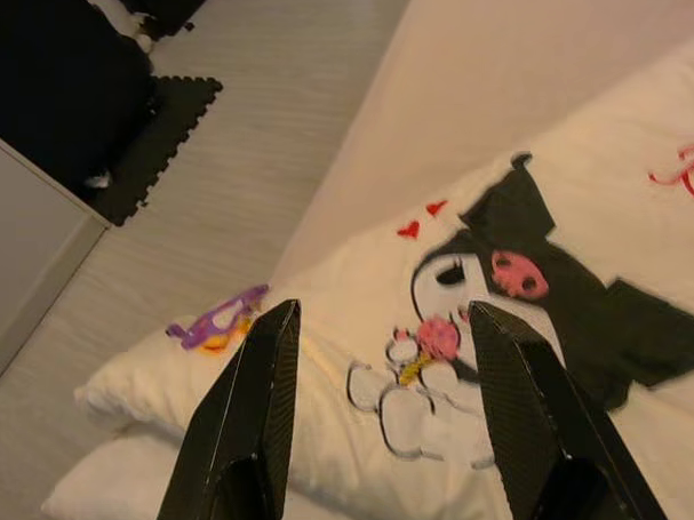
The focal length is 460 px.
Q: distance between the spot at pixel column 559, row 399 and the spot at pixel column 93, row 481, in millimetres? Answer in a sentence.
That's roughly 404 mm.
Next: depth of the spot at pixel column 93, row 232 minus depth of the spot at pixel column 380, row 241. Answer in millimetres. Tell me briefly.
Roughly 910 mm farther from the camera.
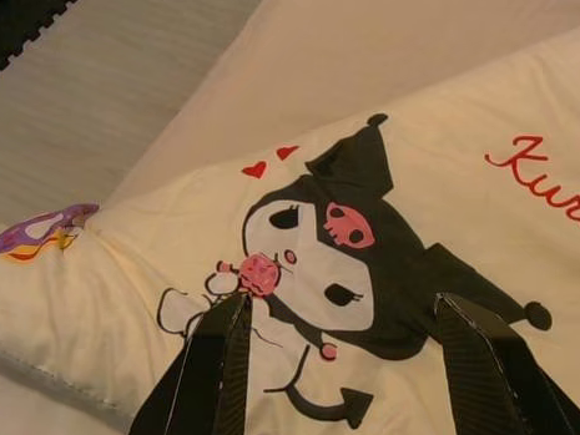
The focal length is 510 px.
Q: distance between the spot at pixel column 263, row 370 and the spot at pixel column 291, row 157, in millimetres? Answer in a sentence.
That's roughly 192 mm.
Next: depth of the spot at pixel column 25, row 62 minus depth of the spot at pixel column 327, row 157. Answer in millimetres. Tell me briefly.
Roughly 913 mm farther from the camera.
